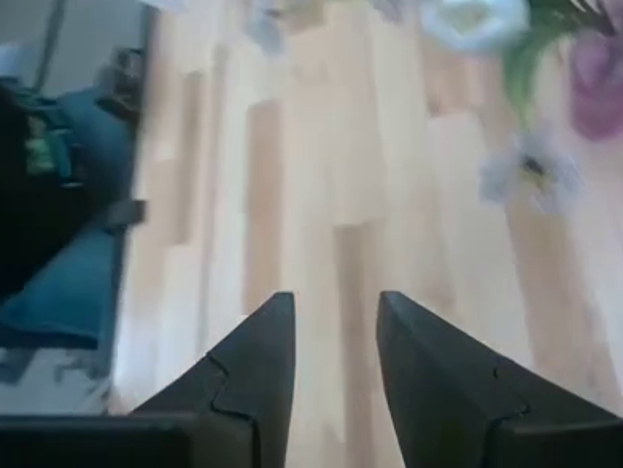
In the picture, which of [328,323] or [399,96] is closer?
[328,323]

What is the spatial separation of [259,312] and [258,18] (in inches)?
21.15

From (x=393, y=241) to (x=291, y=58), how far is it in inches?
9.13

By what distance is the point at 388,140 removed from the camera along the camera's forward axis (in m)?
0.441

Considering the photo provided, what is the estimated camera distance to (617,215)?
0.348 m

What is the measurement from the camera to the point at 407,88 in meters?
0.451

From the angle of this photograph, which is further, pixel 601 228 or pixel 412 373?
pixel 601 228

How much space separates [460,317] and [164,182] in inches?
12.98

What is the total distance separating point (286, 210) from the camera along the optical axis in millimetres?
459

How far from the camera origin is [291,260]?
0.440 m

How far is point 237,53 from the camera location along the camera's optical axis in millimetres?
559

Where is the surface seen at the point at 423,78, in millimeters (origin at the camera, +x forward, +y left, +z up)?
(448, -96, 134)

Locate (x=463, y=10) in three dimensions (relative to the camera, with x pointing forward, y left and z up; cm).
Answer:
(23.7, -6.9, 10.2)

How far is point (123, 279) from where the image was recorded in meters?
0.513

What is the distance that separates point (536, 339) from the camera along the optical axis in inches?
13.50

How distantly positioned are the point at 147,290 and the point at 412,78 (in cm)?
31.5

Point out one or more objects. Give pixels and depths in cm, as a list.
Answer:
- white tulip (477, 5): 23.5 cm

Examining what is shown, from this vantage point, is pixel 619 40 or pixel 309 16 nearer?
pixel 619 40
